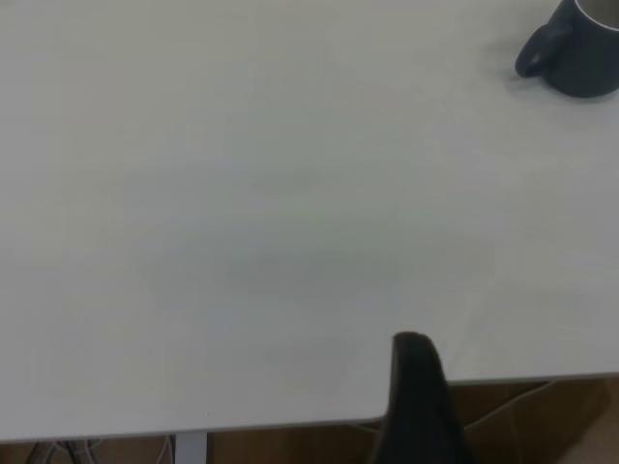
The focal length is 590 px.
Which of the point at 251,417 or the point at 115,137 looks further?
the point at 115,137

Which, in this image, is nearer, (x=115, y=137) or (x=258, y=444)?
(x=115, y=137)

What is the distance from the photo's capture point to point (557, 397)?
4.258ft

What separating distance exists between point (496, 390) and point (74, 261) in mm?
1047

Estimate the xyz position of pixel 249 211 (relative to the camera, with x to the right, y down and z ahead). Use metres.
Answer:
(-0.059, -0.024, 0.518)

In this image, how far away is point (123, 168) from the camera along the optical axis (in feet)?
1.750

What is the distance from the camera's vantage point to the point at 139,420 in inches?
17.48

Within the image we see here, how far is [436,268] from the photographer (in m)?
0.497

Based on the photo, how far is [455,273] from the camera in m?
0.496

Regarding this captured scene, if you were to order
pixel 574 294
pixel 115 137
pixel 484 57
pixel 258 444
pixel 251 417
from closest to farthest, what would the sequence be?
pixel 251 417
pixel 574 294
pixel 115 137
pixel 484 57
pixel 258 444

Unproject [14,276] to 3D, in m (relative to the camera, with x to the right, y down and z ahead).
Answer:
(-0.247, 0.031, 0.489)

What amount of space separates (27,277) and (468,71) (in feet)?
1.456

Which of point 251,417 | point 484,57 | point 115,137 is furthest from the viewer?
point 484,57

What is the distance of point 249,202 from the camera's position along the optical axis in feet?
1.709

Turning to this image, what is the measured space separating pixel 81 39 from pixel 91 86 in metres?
0.062

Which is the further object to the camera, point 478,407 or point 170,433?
point 478,407

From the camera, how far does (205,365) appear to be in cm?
46.1

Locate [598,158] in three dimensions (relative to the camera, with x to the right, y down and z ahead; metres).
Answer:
(0.257, -0.074, 0.546)

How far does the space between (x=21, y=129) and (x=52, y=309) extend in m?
0.183

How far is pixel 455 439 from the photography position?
3.43 inches

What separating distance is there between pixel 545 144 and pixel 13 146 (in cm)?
48.5

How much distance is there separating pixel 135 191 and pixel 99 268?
76 millimetres

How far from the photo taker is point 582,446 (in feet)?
4.144
